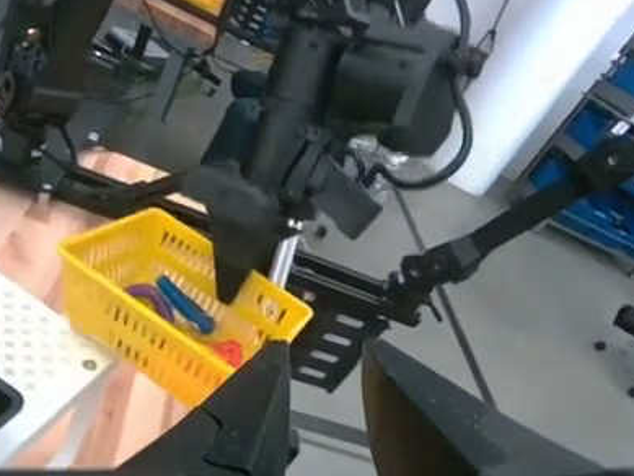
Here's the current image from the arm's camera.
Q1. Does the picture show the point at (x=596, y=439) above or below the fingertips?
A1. Below

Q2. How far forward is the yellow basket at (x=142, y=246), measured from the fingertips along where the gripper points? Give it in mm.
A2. 298 mm

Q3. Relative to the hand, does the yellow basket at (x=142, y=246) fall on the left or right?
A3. Left

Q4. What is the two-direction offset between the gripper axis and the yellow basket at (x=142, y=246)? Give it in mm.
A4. Left 121 mm, down 71 mm

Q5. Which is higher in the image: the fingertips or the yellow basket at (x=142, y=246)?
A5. The yellow basket at (x=142, y=246)

